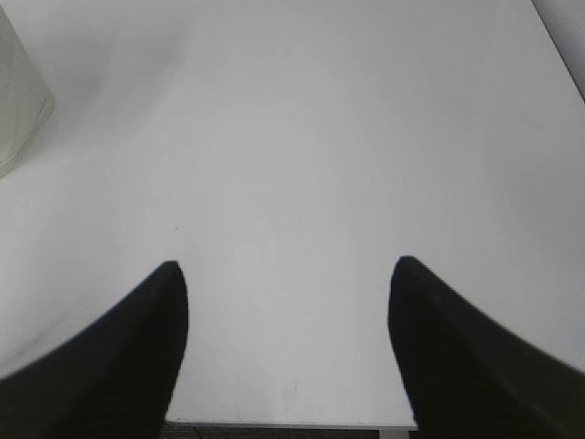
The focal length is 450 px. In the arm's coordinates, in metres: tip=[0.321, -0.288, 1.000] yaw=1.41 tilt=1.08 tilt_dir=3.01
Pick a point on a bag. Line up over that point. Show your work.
Bag: pixel (18, 101)
Where the gripper would land: below the image
Gap right in the image ≈ -0.229 m
Gap up in the image ≈ 0.248 m
Image right, in the arm's axes = (cos(yaw), sin(yaw)) = (cos(1.41), sin(1.41)) = (0.160, 0.987)
Image up, in the arm's axes = (-sin(yaw), cos(yaw)) = (-0.987, 0.160)
Move = gap right × image right + gap up × image up = -0.229 × (0.160, 0.987) + 0.248 × (-0.987, 0.160) = (-0.281, -0.186) m
Target = tip + move = (0.321, -0.288) + (-0.281, -0.186) = (0.040, -0.474) m
Length of the move = √((-0.281)² + (-0.186)²) = 0.337 m
Lined up already (within 0.02 m)? 0.337 ≥ 0.02, so no
